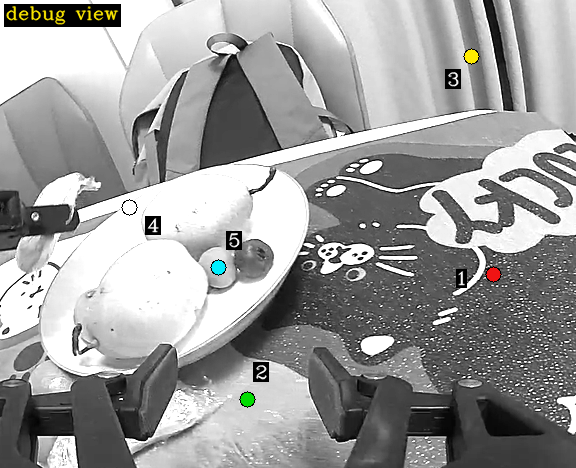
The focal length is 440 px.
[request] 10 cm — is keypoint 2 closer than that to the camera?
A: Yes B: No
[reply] B
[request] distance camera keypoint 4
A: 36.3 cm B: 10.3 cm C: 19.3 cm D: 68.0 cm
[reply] A
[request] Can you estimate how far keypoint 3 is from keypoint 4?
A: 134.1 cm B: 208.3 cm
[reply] A
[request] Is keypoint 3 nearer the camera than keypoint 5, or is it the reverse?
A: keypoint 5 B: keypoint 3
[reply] A
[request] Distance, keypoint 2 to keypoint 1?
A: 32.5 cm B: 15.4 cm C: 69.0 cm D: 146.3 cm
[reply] B
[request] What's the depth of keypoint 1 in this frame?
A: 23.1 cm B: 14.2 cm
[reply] A
